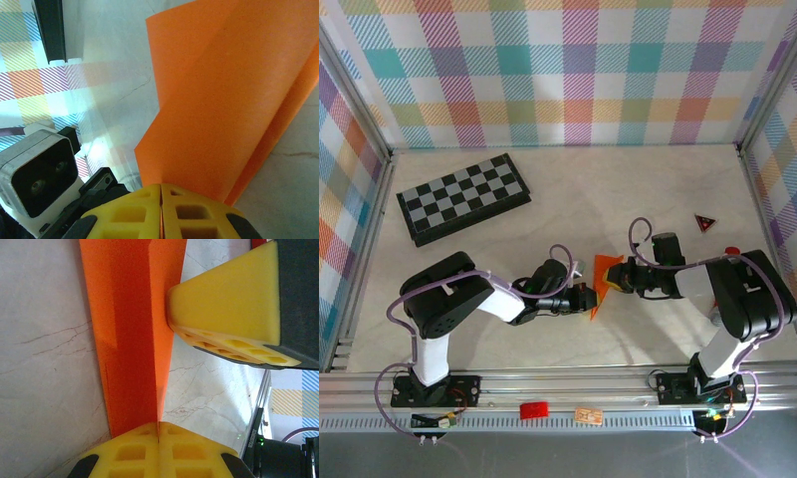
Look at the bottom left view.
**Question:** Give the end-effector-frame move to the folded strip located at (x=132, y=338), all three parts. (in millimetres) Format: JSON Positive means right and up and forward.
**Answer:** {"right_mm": -11, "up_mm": 45, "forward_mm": 8}

